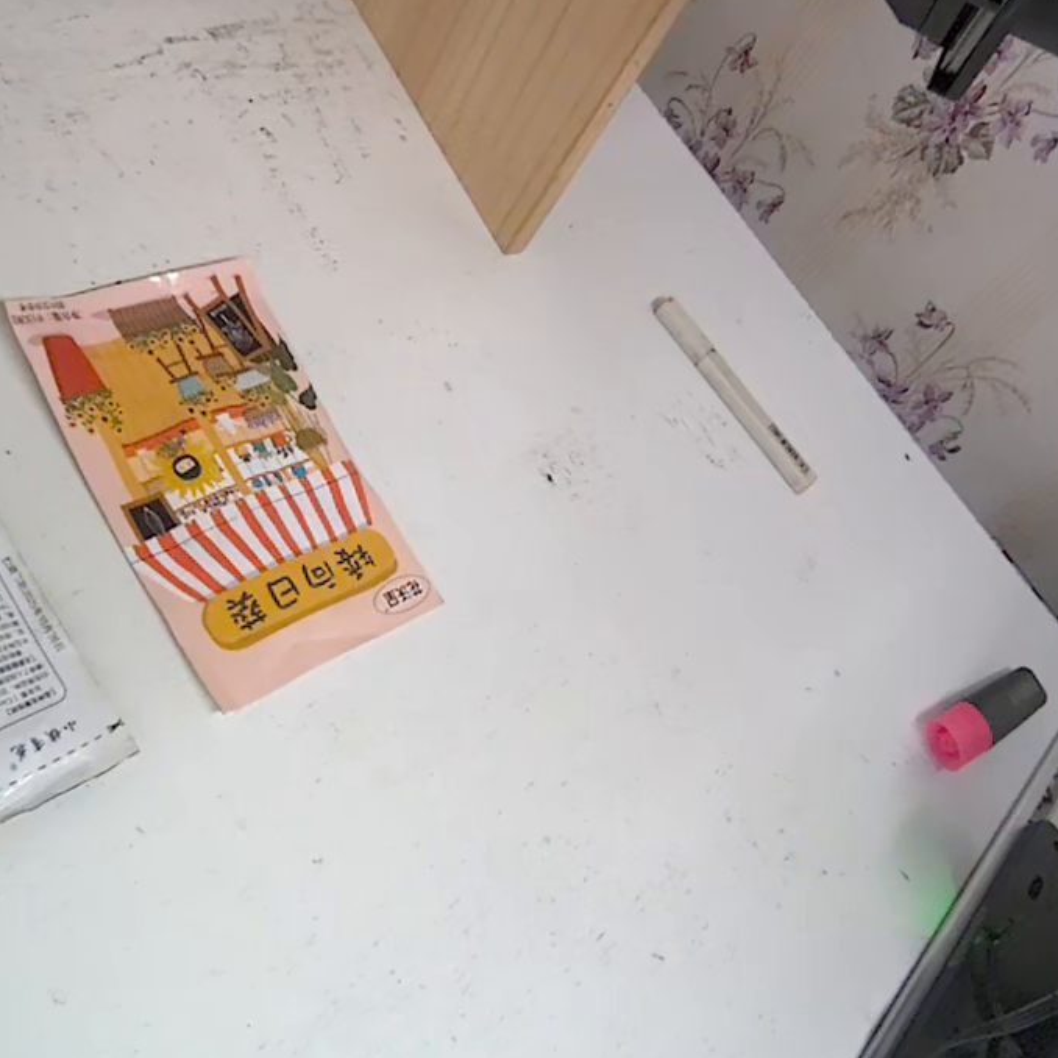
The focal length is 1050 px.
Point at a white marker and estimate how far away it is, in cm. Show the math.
Pixel: (678, 325)
Edge pixels: (660, 297), (808, 488)
Span in the image = sqrt((808 - 660)^2 + (488 - 297)^2) = 242 px
True span: about 13.3 cm
Distance = focal length * true span / span in the image = 1050 * 13.3 / 242 = 57.7 cm
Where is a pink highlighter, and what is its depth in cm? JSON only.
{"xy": [958, 734], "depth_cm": 55.2}
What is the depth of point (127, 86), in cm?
49.1
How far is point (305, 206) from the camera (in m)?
0.513
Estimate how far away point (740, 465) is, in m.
0.584
